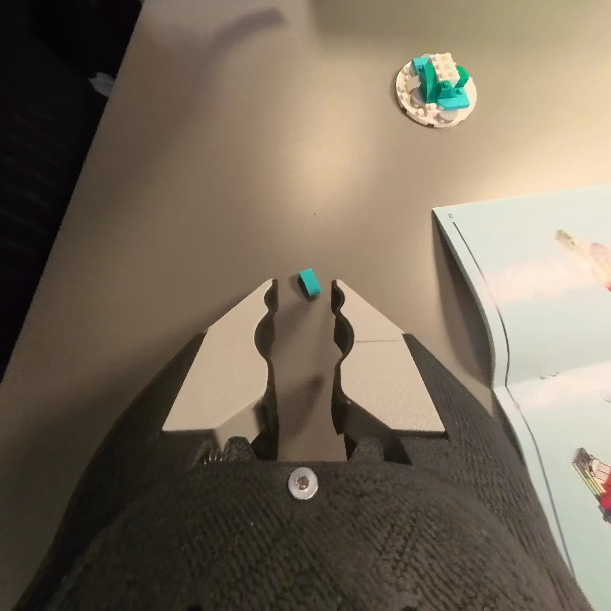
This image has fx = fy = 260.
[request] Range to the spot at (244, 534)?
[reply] Roughly 44 millimeters
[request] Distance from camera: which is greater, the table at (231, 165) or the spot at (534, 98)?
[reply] The spot at (534, 98)
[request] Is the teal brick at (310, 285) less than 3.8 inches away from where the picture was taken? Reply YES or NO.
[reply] NO
